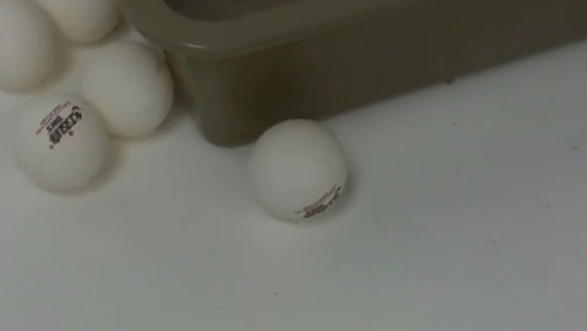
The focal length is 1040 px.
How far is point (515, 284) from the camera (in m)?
0.42
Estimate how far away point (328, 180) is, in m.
0.41
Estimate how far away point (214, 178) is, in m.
0.45
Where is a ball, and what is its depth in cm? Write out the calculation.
Location: (298, 158)
Edge pixels: (276, 126), (320, 214)
Size in pixels = √((320 − 276)² + (214 − 126)²) = 98 px
Actual size ≈ 3.9 cm
Distance from the camera = focal length × actual size ÷ size in pixels = 1040 × 3.9 ÷ 98 = 41.4 cm
